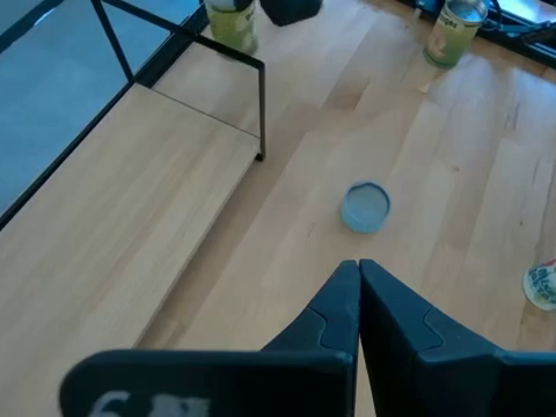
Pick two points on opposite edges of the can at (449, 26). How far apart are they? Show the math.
Real span: about 6.4 cm
Opposite edges: (436, 20), (471, 38)
Span in pixels = sqrt((471 - 436)^2 + (38 - 20)^2) = 39 px
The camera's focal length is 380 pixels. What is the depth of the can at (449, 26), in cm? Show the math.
Depth = focal length * real span / span in pixels = 380 * 6.4 / 39 = 62.4 cm
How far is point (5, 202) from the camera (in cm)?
130.8
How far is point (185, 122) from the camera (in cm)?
50.2
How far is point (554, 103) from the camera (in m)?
0.67
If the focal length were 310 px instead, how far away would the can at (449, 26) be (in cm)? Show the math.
Depth = focal length * real span / span in pixels = 310 * 6.4 / 39 = 50.9 cm
